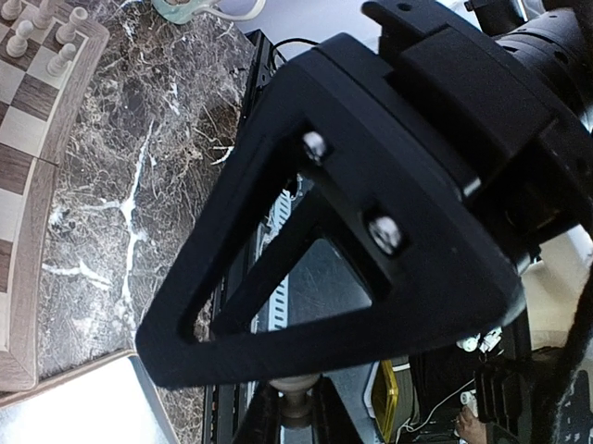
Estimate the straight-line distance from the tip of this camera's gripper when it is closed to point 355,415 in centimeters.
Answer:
50.6

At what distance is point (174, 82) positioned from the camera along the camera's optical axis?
0.326 meters

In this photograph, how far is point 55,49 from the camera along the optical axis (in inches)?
6.74

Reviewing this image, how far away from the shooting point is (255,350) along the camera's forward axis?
2.32 inches

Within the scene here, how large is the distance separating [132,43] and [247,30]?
0.363 m

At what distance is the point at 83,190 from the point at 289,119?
0.219 meters

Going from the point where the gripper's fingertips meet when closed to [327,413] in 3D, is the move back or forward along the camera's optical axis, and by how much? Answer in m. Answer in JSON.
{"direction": "back", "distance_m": 0.023}

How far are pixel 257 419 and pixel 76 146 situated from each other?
0.241 m

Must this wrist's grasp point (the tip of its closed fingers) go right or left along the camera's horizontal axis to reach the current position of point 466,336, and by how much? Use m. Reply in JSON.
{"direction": "right", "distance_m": 0.026}

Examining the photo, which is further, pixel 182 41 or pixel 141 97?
pixel 182 41

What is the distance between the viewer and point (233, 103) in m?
0.423

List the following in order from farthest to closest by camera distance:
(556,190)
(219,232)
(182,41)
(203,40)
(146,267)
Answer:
(203,40) → (182,41) → (146,267) → (219,232) → (556,190)

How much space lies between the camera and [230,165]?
6.6cm

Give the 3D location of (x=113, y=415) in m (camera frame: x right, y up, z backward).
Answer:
(-0.126, -0.139, -0.176)

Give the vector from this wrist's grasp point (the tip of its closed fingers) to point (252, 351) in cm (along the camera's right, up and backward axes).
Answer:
(-1.0, 2.9, 3.3)

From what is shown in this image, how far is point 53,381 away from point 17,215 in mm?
105

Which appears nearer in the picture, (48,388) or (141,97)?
(48,388)

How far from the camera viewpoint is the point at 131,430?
0.183 m

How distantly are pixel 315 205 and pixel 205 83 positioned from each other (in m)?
0.330

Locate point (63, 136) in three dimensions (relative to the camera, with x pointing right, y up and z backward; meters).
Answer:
(-0.156, 0.060, -0.177)

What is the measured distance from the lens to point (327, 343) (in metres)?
0.054

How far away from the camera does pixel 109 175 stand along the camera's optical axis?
9.22 inches

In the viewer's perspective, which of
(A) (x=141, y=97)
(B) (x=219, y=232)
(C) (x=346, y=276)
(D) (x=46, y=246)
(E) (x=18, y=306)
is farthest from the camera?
(C) (x=346, y=276)

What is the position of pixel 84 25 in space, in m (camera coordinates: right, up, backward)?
(-0.173, 0.168, -0.195)

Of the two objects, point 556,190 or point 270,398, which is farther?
point 270,398

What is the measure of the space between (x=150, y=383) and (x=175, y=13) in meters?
0.407

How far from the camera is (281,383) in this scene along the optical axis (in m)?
0.081
